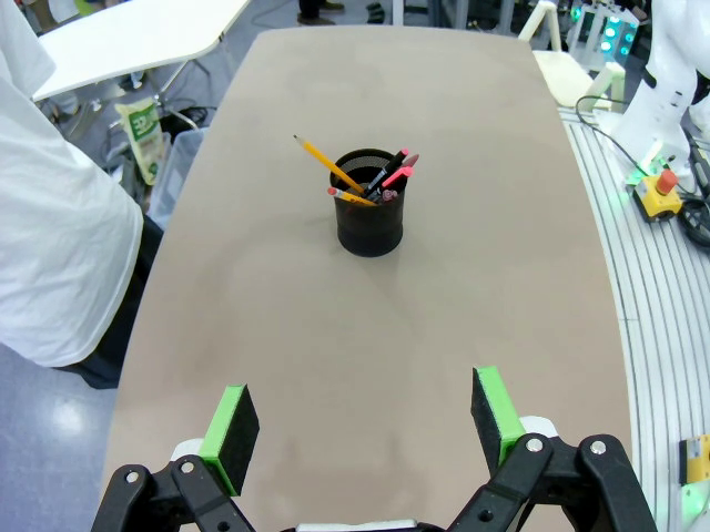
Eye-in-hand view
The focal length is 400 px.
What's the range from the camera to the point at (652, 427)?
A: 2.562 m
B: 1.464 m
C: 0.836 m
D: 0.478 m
D
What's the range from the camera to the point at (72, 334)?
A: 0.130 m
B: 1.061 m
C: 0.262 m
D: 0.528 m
D
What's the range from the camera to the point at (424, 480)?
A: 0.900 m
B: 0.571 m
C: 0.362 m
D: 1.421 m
C
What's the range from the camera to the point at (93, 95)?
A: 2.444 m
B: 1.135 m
A
